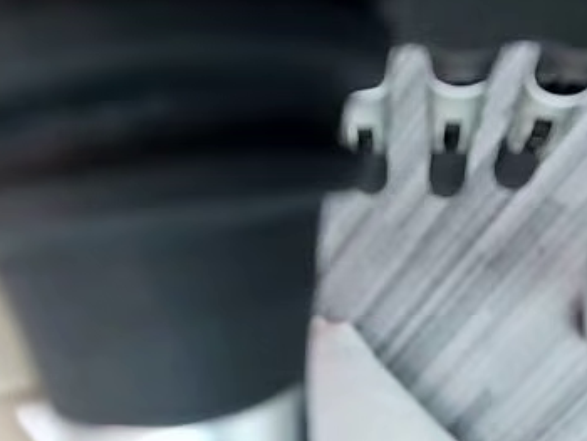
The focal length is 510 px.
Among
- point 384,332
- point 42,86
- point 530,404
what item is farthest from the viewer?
point 384,332

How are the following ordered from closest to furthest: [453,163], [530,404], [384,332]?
[453,163] → [530,404] → [384,332]

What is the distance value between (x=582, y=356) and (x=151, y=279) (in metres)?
0.552

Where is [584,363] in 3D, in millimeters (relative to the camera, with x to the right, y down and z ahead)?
(305, 147, 478)

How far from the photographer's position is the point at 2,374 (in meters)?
0.555

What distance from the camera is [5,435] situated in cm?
49.9

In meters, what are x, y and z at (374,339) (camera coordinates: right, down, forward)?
(0.104, 0.153, 0.634)

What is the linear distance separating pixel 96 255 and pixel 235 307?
1.3 cm

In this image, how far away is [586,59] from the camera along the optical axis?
0.078 meters

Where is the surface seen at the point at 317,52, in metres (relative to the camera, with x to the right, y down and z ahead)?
(0.002, -0.015, 0.049)

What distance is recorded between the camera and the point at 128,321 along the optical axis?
5.0 centimetres

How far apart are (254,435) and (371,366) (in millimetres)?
540

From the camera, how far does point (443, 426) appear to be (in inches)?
21.81

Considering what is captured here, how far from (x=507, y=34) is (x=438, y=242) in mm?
565

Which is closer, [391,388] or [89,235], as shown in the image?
[89,235]

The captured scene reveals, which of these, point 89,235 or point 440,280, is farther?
point 440,280

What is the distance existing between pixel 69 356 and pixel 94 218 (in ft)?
0.052

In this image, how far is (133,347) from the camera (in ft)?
0.169

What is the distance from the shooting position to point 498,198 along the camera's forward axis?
22.73 inches

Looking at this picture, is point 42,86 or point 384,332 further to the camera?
point 384,332

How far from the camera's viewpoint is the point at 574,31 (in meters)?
0.068

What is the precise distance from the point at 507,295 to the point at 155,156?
0.565m

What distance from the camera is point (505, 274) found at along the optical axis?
1.809ft
